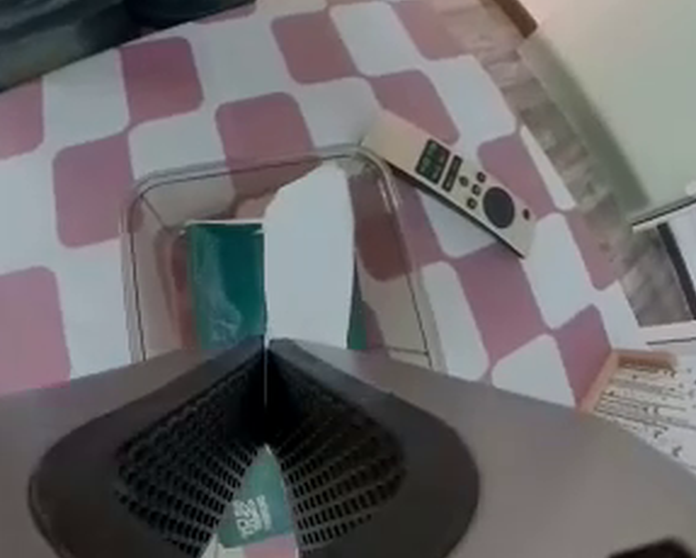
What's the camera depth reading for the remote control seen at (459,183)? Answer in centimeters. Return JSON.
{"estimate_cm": 26.8}
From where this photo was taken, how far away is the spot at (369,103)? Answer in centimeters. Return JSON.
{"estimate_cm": 27.1}
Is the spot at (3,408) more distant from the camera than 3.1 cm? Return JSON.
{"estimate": true}
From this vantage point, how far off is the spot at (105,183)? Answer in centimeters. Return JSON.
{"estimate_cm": 21.4}
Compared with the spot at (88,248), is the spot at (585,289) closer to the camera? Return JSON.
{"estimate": false}
